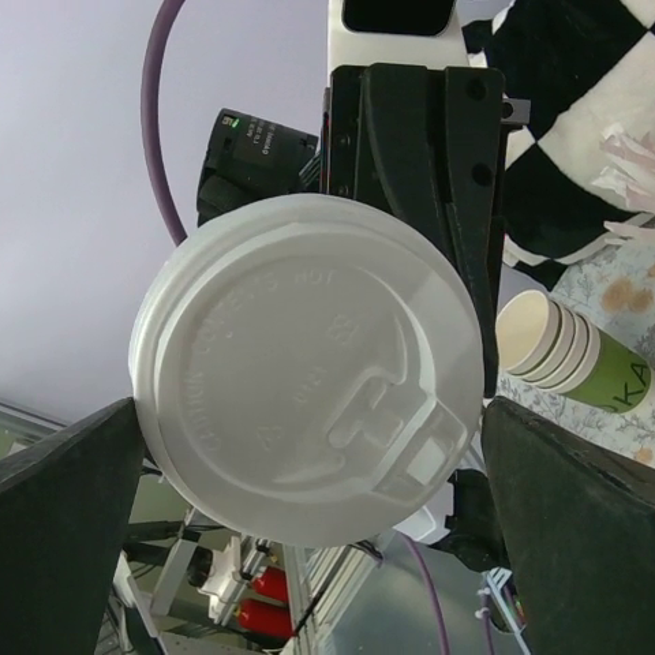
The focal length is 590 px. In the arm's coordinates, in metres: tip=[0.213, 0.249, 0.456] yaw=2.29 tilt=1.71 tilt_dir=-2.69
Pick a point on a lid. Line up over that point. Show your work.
Lid: at (307, 344)
Going straight down, the gripper lands at: (312, 406)
Offset right in the image: about 0.016 m
Offset up in the image: about 0.001 m
Image right, in the arm's axes = (cos(yaw), sin(yaw)) = (cos(2.29), sin(2.29)) = (-0.659, 0.752)
Image up, in the arm's axes = (-sin(yaw), cos(yaw)) = (-0.752, -0.659)
Move = offset right * image right + offset up * image up = 0.016 * (-0.659, 0.752) + 0.001 * (-0.752, -0.659) = (-0.011, 0.011) m
New position = tip + move = (0.213, 0.249) + (-0.011, 0.011) = (0.202, 0.260) m
Length of the move = sqrt((-0.011)^2 + 0.011^2) = 0.016 m
Already lined up (within 0.02 m)? 0.016 < 0.02, so yes
